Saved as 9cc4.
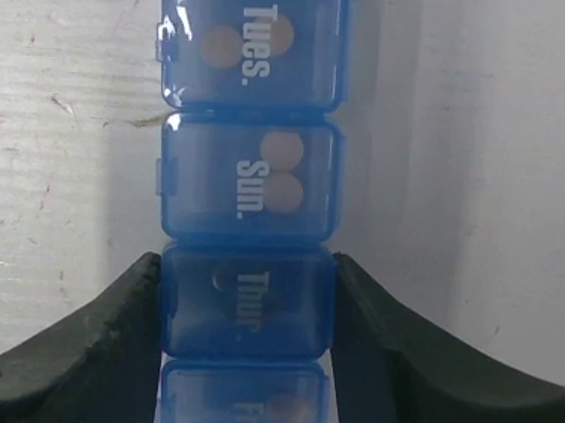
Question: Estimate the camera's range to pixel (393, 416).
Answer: It's roughly 7.7 cm from the lens.

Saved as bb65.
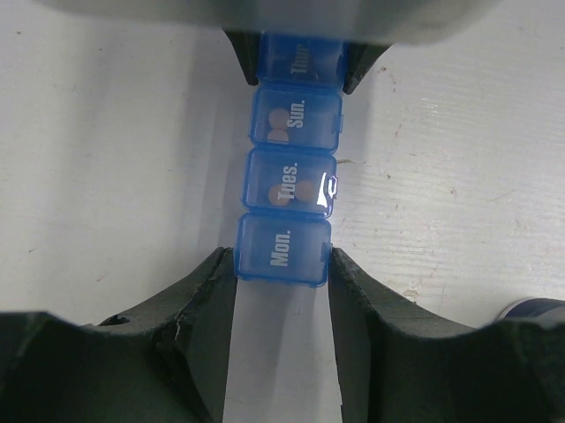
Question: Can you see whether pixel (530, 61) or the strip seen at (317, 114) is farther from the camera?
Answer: I'd go with pixel (530, 61).

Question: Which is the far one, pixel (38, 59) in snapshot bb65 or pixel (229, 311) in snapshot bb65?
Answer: Pixel (38, 59) in snapshot bb65 is more distant.

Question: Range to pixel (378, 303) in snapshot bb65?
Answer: Approximately 8.6 cm.

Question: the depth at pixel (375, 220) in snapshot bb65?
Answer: Somewhere near 16.9 cm.

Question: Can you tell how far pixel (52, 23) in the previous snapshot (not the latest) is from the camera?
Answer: Depth: 13.8 cm.

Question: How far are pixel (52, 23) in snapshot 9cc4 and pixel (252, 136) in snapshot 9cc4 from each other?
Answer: Estimated: 6.0 cm.

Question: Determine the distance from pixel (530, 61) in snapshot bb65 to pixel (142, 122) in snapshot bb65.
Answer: Roughly 20.5 cm.

